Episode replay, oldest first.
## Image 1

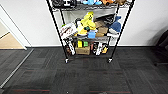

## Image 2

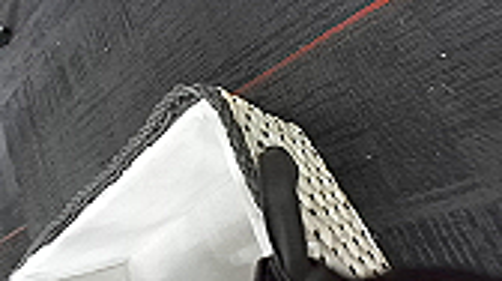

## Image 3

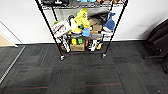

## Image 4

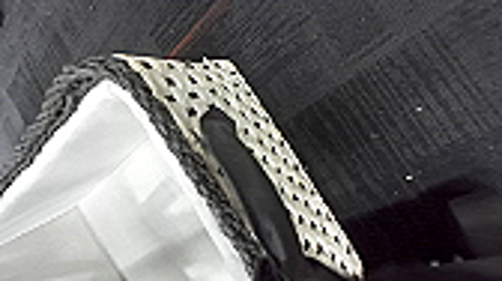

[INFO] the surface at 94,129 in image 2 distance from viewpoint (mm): 579
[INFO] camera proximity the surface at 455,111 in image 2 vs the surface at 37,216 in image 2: surface at 455,111 in image 2
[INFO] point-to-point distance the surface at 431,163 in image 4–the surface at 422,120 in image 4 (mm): 61
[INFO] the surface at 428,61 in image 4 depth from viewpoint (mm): 347
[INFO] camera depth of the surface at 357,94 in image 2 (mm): 322
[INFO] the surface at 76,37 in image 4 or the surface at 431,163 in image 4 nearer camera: surface at 431,163 in image 4
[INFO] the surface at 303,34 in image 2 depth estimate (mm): 352
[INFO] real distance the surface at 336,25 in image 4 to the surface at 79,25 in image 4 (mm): 629
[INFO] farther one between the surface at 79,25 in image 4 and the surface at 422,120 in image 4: surface at 79,25 in image 4
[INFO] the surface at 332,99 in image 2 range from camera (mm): 336
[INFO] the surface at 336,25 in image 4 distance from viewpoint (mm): 390
